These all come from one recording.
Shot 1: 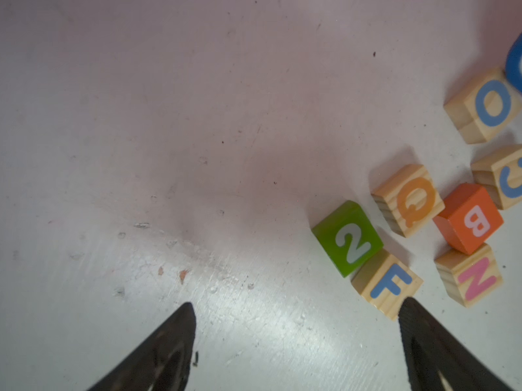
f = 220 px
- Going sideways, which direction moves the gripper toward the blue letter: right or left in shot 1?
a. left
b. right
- b. right
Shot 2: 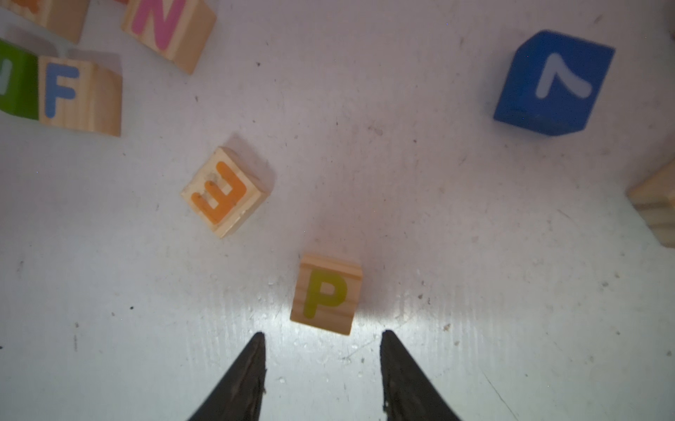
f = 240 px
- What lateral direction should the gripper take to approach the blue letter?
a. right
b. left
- b. left
